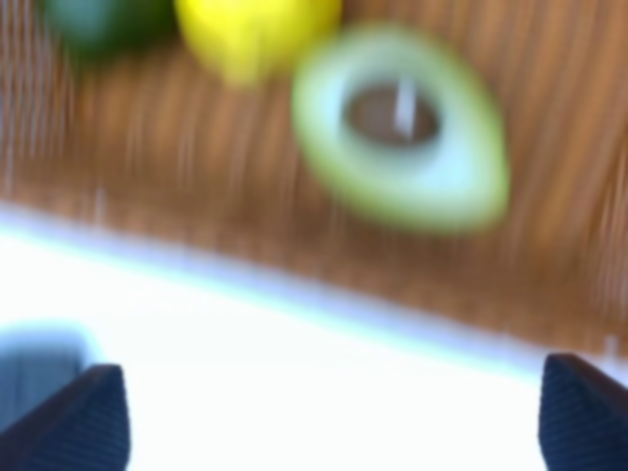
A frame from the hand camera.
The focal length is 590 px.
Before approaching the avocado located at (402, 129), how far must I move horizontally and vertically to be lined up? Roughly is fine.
Move 33mm to the right and 23mm up.
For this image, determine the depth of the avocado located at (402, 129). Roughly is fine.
The camera is 245mm from the avocado located at (402, 129).
